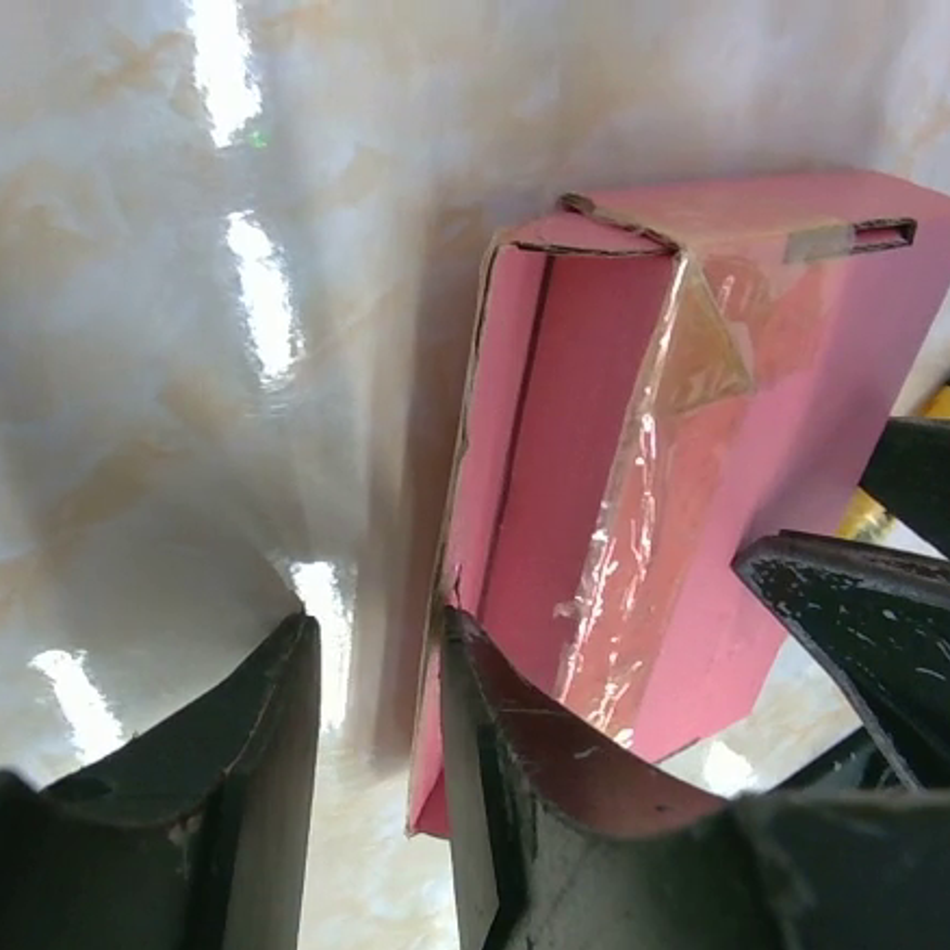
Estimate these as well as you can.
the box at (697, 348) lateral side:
right
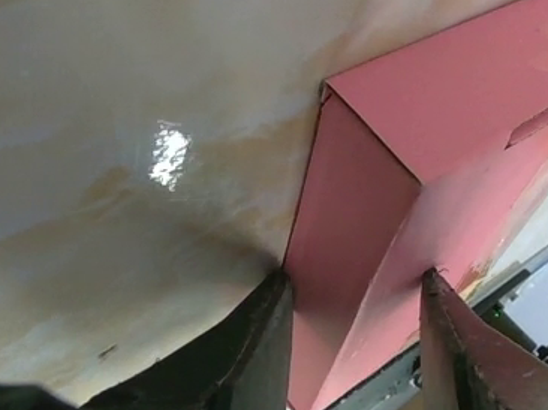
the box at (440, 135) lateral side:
right
